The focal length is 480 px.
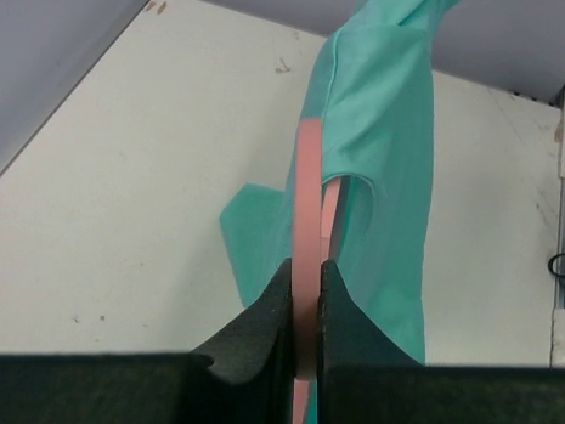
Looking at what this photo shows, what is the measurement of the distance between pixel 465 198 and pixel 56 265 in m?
0.518

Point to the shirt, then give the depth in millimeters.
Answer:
(391,137), 267 millimeters

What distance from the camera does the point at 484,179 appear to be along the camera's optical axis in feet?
2.114

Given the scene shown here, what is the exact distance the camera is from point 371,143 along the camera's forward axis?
0.243 m

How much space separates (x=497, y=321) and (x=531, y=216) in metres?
0.167

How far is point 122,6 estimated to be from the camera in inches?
31.82

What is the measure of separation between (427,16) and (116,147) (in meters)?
0.479

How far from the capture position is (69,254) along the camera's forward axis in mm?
576

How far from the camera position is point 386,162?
26.4cm

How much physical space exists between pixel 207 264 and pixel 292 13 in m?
0.493

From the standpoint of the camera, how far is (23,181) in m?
0.626

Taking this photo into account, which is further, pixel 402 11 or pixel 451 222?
pixel 451 222

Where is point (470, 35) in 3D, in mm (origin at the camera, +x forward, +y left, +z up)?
(734, -303, 284)

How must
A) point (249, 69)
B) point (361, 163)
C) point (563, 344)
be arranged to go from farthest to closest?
1. point (249, 69)
2. point (563, 344)
3. point (361, 163)

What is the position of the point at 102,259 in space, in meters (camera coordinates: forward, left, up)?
(0.574, 0.208, -0.055)

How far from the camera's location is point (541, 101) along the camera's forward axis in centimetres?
76.5

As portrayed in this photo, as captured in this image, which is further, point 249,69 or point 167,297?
point 249,69

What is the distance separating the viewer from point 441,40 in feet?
2.490
